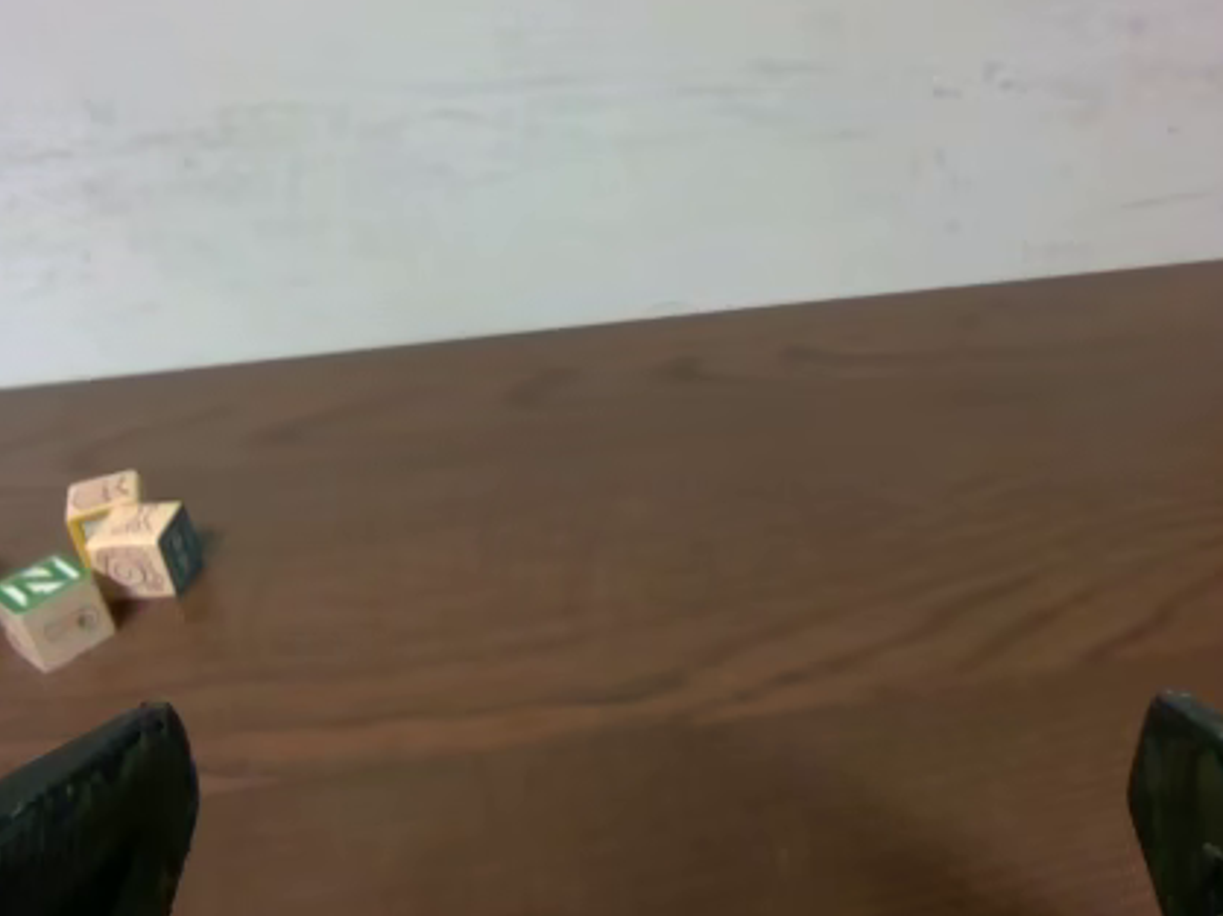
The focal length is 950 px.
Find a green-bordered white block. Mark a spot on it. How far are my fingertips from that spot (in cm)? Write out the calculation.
Where the fingertips would meet: at (641, 783), depth ≈ 9.5 cm
Green-bordered white block: at (51, 604), depth ≈ 36.0 cm
Forward = object depth − fingertip depth = 36.0 − 9.5 = 26.5 cm
Right of the fingertips ≈ -22.6 cm
Down from the fingertips ≈ 3.0 cm
Total distance = √(forward² + right² + down²) = √(26.5² + (-22.6)² + 3.0²) = 35.0 cm
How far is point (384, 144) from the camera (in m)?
0.55
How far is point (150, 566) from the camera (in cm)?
39.0
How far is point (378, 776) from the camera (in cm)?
31.2
